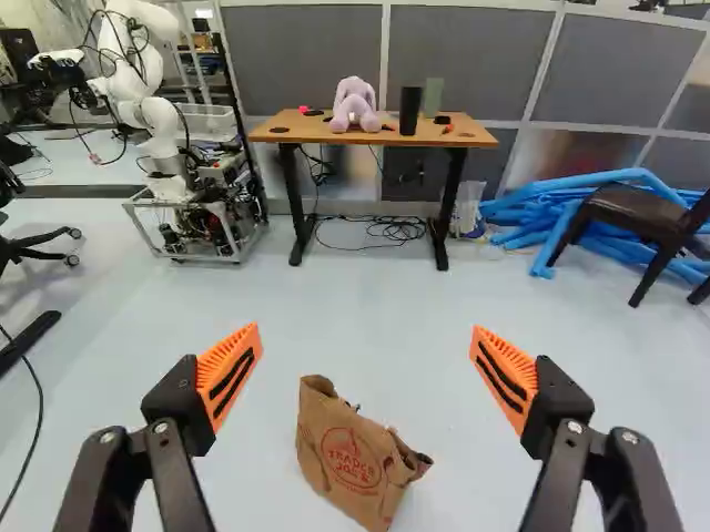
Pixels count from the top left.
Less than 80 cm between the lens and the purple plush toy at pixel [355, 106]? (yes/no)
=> No
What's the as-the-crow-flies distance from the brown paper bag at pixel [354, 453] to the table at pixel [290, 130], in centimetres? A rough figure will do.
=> Approx. 129 cm
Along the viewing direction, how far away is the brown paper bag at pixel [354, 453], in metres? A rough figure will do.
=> Approx. 0.69 m
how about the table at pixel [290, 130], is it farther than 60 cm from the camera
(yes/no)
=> Yes
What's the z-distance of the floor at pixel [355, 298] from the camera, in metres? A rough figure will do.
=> Approx. 1.39 m
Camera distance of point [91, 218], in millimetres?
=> Approx. 2016 mm
